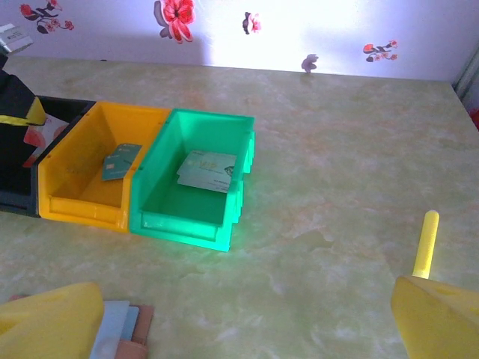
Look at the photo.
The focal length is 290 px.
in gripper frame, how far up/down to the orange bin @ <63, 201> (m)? down by 0.099 m
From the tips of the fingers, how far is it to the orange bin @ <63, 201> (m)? approx. 0.339 m
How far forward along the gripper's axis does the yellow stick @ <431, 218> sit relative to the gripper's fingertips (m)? approx. 0.245 m
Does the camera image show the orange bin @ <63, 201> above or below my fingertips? above
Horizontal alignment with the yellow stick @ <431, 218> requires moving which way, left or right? right
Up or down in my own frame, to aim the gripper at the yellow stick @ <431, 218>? down
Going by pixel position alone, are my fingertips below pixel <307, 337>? no
